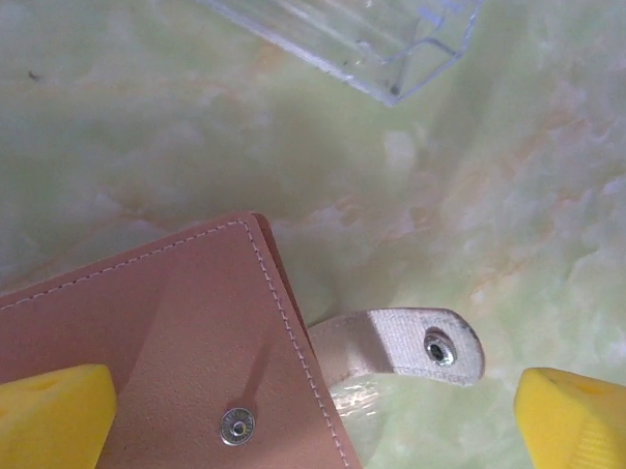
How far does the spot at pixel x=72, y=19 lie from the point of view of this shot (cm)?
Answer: 10.6 cm.
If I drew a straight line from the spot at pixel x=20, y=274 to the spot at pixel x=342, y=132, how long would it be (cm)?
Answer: 10.2 cm.
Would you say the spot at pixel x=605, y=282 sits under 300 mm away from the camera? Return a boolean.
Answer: True
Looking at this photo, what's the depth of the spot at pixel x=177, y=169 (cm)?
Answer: 11.6 cm.
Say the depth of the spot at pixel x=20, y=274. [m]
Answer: 0.100 m.
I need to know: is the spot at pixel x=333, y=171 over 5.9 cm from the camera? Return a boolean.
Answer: True
